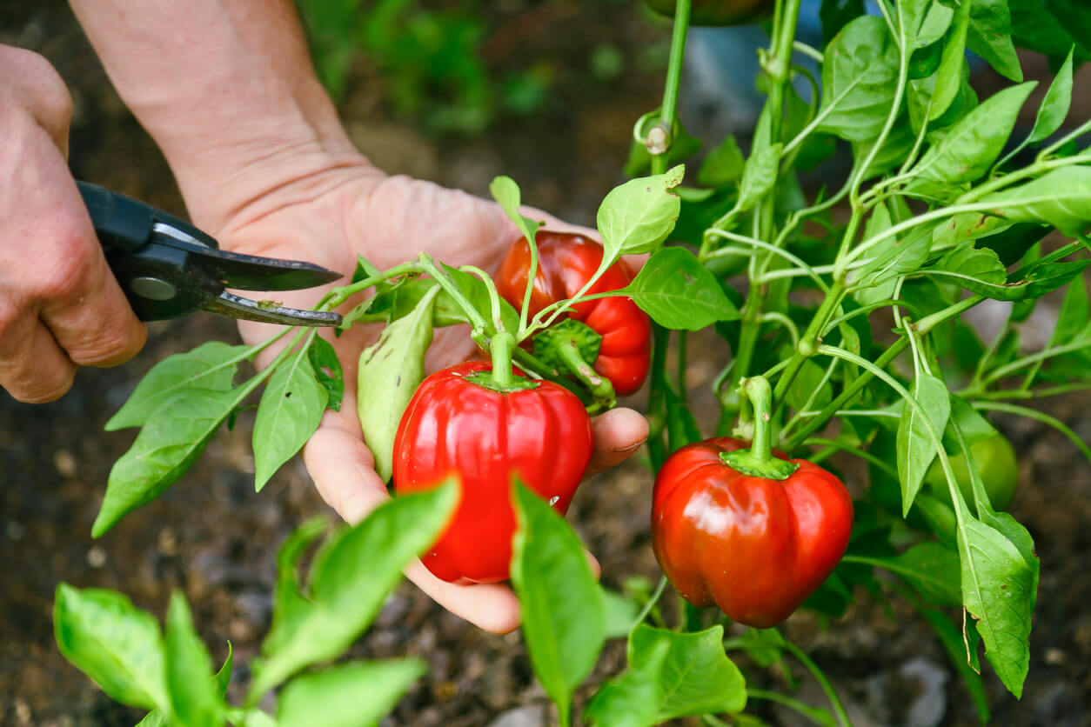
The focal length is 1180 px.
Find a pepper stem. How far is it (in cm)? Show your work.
Pixel: (761, 437)
Edge pixels: (755, 376), (763, 477)
Size in pixels = sqrt((763 - 755)^2 + (477 - 376)^2) = 101 px
Real size ≈ 3.9 cm
Distance from the camera = focal length * real size / size in pixels = 1180 * 3.9 / 101 = 45.6 cm
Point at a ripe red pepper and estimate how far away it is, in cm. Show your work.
Pixel: (488, 459)
Edge pixels: (445, 579), (520, 376)
Size in pixels = sqrt((520 - 445)^2 + (579 - 376)^2) = 216 px
Real size ≈ 8.1 cm
Distance from the camera = focal length * real size / size in pixels = 1180 * 8.1 / 216 = 44.2 cm
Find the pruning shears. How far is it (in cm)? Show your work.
Pixel: (192, 266)
Edge pixels: (91, 220), (340, 321)
Size in pixels = sqrt((340 - 91)^2 + (321 - 220)^2) = 269 px
Real size ≈ 10.7 cm
Distance from the camera = focal length * real size / size in pixels = 1180 * 10.7 / 269 = 46.9 cm
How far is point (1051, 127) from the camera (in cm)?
40.3
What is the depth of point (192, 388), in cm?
49.7
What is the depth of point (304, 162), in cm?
64.6
